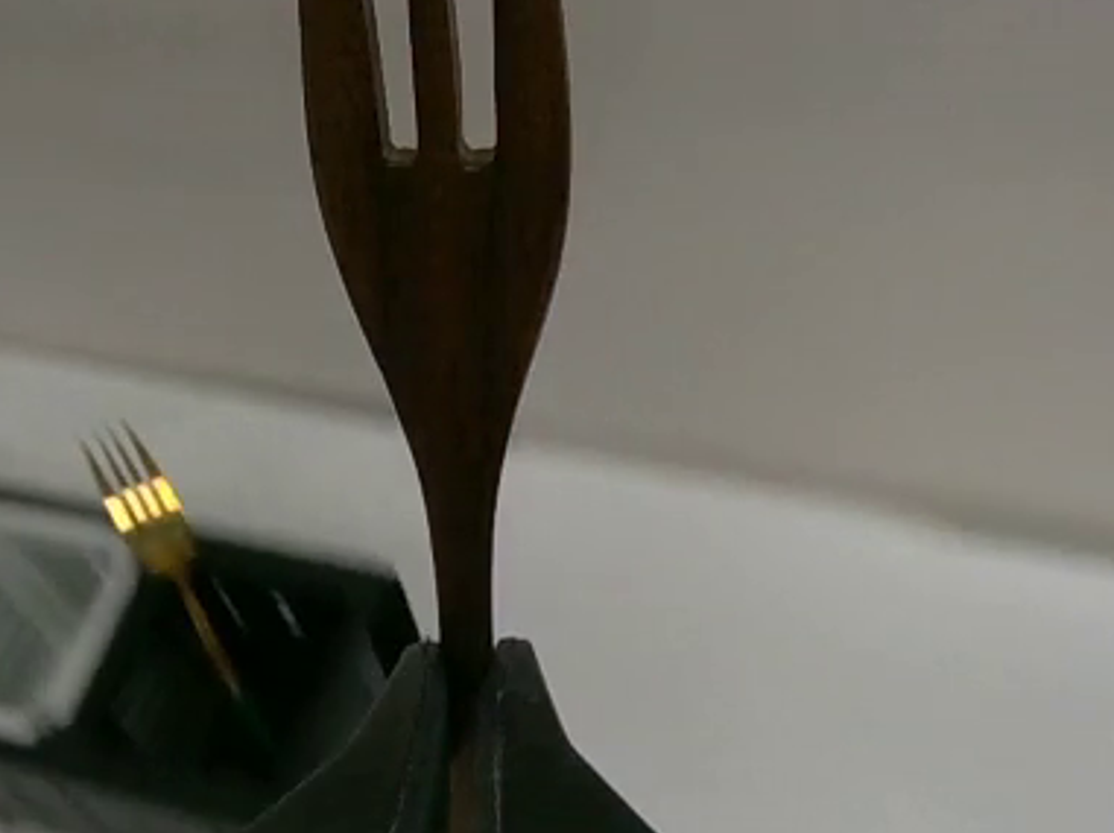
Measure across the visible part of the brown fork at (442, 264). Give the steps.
Actual size: about 2.1 cm
Edge pixels: (340, 270), (559, 259)
Size in the image = sqrt((559 - 340)^2 + (270 - 259)^2) = 219 px
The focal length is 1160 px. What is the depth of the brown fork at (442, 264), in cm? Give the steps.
Depth = focal length * actual size / size in the image = 1160 * 2.1 / 219 = 11.1 cm
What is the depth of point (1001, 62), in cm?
35.5
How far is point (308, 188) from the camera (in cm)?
49.4
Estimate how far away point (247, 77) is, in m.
0.45
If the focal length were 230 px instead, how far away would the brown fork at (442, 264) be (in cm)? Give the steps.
Depth = focal length * actual size / size in the image = 230 * 2.1 / 219 = 2.2 cm
